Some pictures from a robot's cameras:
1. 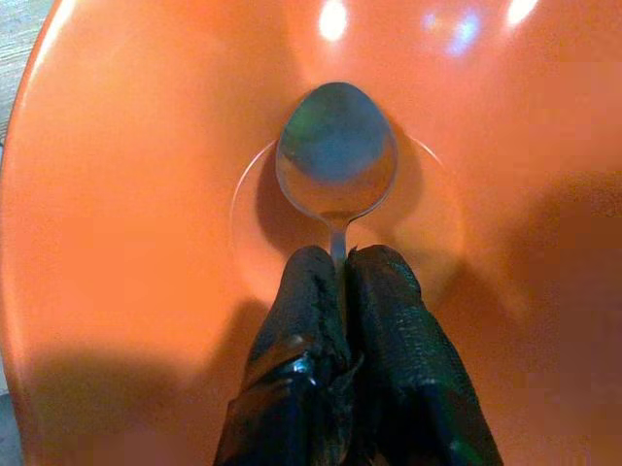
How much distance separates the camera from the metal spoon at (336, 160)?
about 5.1 inches
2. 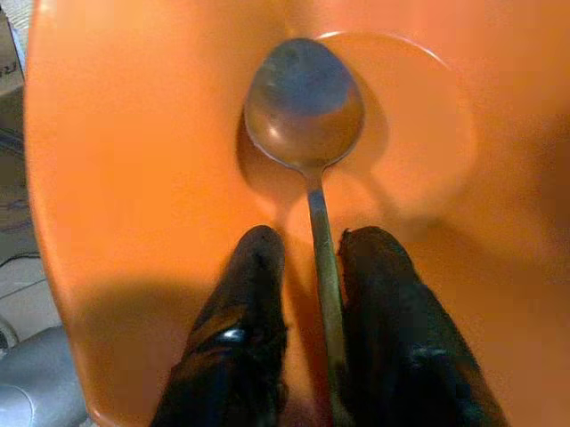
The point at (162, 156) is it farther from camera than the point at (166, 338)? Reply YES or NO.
YES
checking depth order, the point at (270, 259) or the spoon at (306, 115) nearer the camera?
the point at (270, 259)
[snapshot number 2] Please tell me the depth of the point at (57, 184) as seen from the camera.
about 3.9 inches
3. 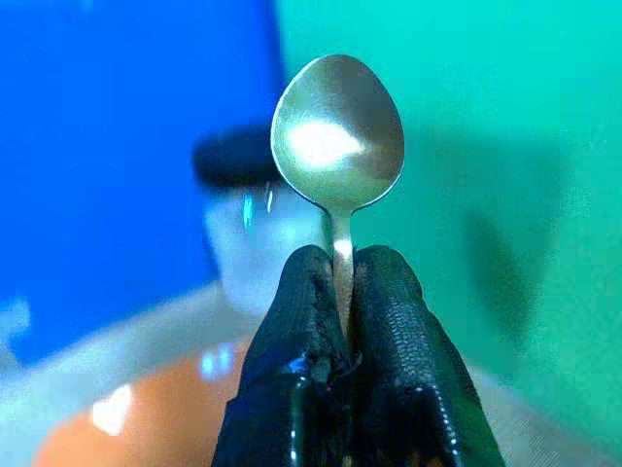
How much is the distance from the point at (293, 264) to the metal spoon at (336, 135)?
about 2.1 inches
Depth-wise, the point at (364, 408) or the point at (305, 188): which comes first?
the point at (364, 408)
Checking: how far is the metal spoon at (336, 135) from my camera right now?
about 4.8 inches
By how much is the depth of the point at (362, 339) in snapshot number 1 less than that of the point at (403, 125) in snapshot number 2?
2.7 inches
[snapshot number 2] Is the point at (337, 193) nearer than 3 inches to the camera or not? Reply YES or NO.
NO
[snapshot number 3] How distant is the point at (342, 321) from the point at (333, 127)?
about 2.7 inches
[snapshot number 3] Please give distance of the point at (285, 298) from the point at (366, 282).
about 0.7 inches
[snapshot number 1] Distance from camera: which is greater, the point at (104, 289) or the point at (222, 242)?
the point at (222, 242)
